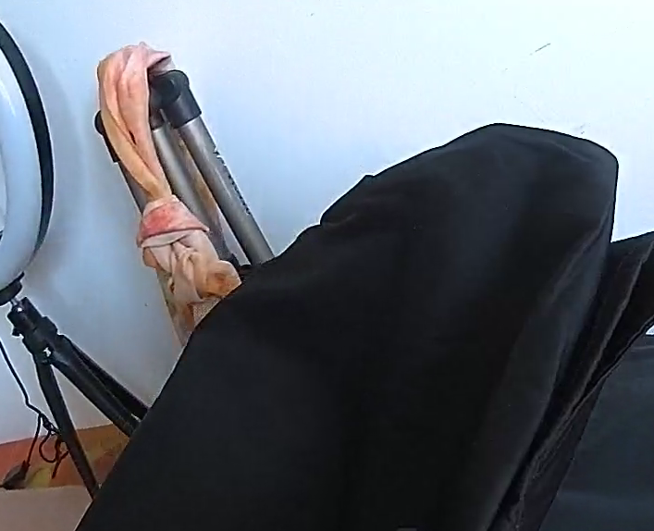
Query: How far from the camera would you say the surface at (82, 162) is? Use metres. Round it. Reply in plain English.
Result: Measured from the camera, the surface at (82, 162) is 0.42m away.
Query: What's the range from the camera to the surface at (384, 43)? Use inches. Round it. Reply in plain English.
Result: The camera sees the surface at (384, 43) at a depth of 12in.
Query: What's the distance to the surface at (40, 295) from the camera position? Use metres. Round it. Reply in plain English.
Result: The camera sees the surface at (40, 295) at a depth of 0.52m.
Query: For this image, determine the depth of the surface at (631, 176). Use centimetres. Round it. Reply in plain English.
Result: From the viewpoint of this photo, the surface at (631, 176) is 31cm away.
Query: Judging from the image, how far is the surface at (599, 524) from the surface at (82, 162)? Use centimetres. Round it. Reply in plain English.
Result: Measured point to point, the surface at (599, 524) and the surface at (82, 162) are 43cm apart.
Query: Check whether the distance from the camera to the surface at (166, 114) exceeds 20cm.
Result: yes
